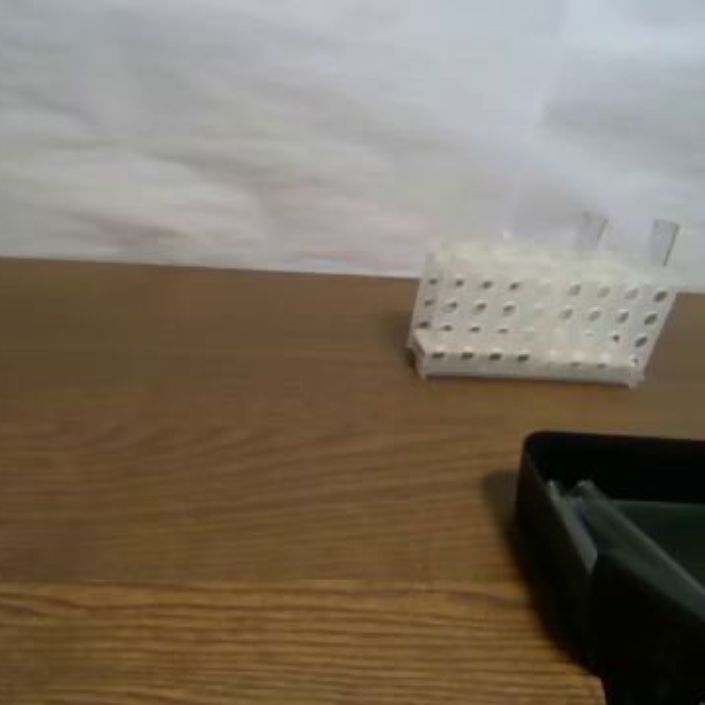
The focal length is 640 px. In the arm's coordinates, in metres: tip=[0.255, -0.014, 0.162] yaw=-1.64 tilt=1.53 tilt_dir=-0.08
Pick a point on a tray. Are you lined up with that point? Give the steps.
Tray: pixel (676, 455)
Going straight down, the gripper lands: below the picture
Gap right in the picture ≈ 0.231 m
Gap up in the picture ≈ 0.236 m
Picture right, in the arm's axes = (cos(yaw), sin(yaw)) = (cos(-1.64), sin(-1.64)) = (-0.069, -0.998)
Picture up, in the arm's axes = (-sin(yaw), cos(yaw)) = (0.998, -0.069)
Move = gap right × picture right + gap up × picture up = 0.231 × (-0.069, -0.998) + 0.236 × (0.998, -0.069) = (0.220, -0.247) m
Goal = tip + move = (0.255, -0.014) + (0.220, -0.247) = (0.475, -0.261) m
Length of the move = √(0.220² + (-0.247)²) = 0.331 m
Lined up (within 0.02 m)? 0.331 ≥ 0.02, so no
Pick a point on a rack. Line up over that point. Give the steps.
Rack: pixel (543, 314)
Going straight down, the gripper lands: below the picture
Gap right in the picture ≈ 0.189 m
Gap up in the picture ≈ 0.368 m
Picture right, in the arm's axes = (cos(yaw), sin(yaw)) = (cos(-1.64), sin(-1.64)) = (-0.069, -0.998)
Picture up, in the arm's axes = (-sin(yaw), cos(yaw)) = (0.998, -0.069)
Move = gap right × picture right + gap up × picture up = 0.189 × (-0.069, -0.998) + 0.368 × (0.998, -0.069) = (0.354, -0.214) m
Goal = tip + move = (0.255, -0.014) + (0.354, -0.214) = (0.609, -0.228) m
Length of the move = √(0.354² + (-0.214)²) = 0.414 m
Lined up to begin with (within 0.02 m)? 0.414 ≥ 0.02, so no
